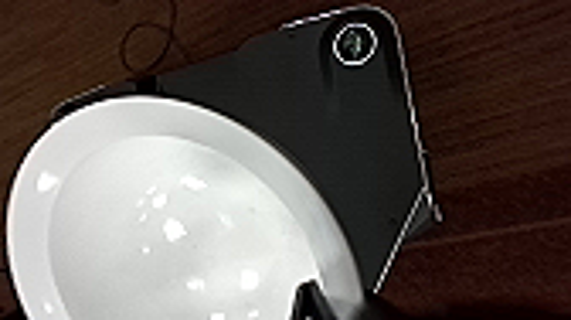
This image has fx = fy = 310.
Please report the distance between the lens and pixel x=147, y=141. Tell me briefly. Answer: Pixel x=147, y=141 appears at a camera distance of 15.9 cm.
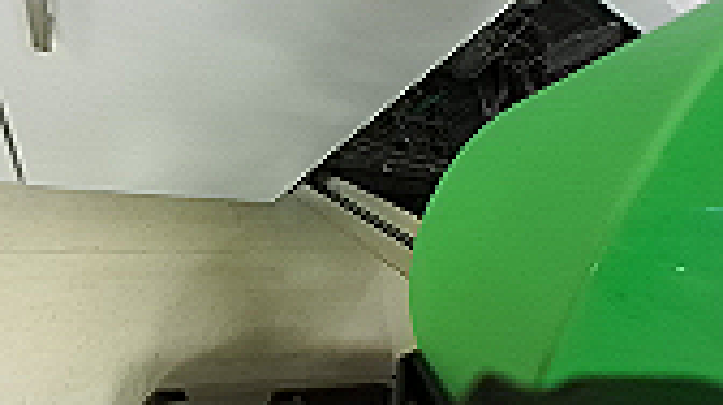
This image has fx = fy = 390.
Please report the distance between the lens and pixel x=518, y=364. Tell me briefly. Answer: Pixel x=518, y=364 appears at a camera distance of 7.2 cm.
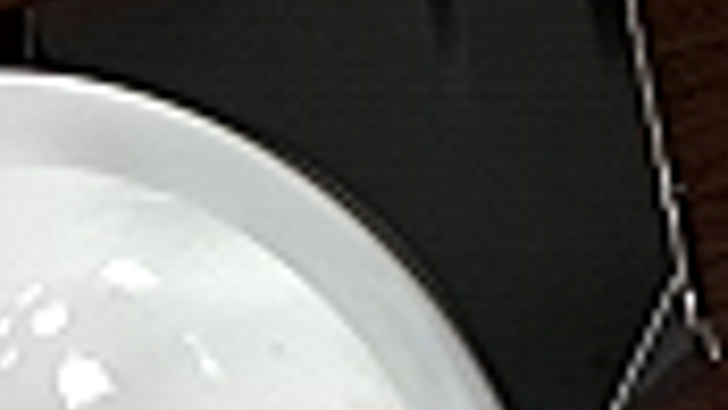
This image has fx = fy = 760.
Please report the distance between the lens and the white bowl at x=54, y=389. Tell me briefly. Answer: The white bowl at x=54, y=389 appears at a camera distance of 16.4 cm.
